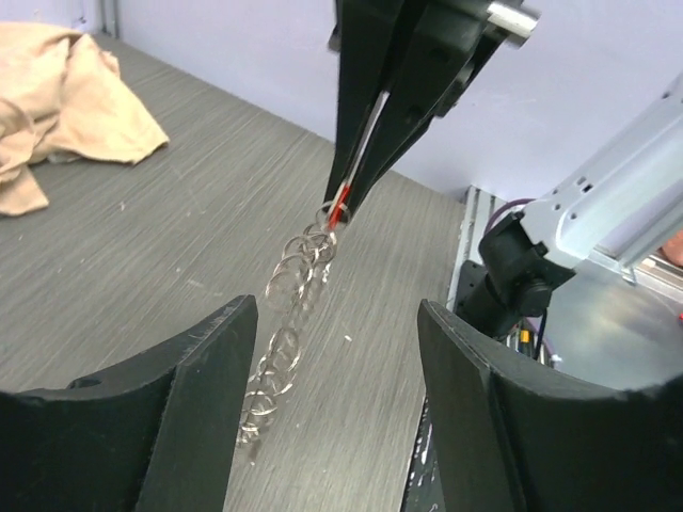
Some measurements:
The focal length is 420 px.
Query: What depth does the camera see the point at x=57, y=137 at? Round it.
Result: 50 cm.
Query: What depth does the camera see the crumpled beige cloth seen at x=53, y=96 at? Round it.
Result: 48 cm.
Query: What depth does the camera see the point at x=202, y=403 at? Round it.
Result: 9 cm.
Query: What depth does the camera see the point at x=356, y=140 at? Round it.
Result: 20 cm.
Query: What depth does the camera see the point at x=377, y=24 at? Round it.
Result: 15 cm.
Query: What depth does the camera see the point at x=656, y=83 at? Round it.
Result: 57 cm.
